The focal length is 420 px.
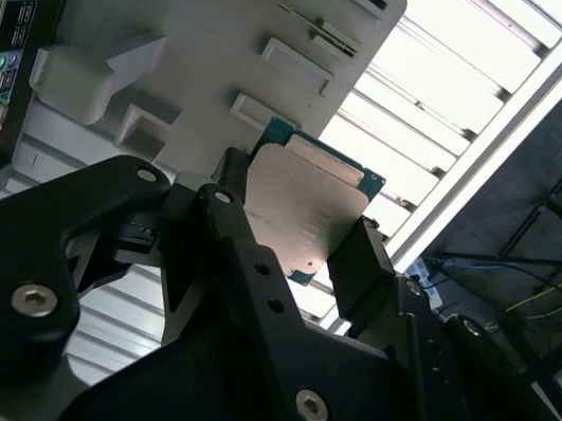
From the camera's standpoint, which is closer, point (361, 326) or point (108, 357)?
point (361, 326)

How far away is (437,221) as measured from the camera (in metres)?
0.395

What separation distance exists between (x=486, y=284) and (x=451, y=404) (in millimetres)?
1487

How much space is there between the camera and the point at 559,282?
1.408m

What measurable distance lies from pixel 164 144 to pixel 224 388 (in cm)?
31.0

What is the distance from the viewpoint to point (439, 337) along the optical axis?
0.096 m

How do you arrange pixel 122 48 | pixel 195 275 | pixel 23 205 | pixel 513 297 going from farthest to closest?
pixel 513 297
pixel 122 48
pixel 195 275
pixel 23 205

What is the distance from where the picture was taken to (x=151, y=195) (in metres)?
0.099

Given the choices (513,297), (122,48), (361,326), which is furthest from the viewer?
(513,297)

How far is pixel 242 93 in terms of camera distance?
0.325 m

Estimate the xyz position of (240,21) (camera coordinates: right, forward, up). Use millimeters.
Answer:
(-30, 310, 139)

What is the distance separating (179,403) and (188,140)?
0.310 metres

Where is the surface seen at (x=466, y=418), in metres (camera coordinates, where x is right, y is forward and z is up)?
(0.034, 0.075, -0.038)

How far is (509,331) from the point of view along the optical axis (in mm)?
1442

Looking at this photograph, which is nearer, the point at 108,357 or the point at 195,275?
the point at 195,275

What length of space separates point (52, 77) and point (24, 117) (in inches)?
6.67

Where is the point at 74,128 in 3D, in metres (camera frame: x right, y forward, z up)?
(-0.176, 0.352, 0.070)

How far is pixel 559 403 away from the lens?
1.202 meters

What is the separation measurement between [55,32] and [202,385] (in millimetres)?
331

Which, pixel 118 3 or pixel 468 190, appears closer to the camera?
pixel 118 3

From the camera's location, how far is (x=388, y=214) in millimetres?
394

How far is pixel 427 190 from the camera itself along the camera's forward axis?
383 millimetres
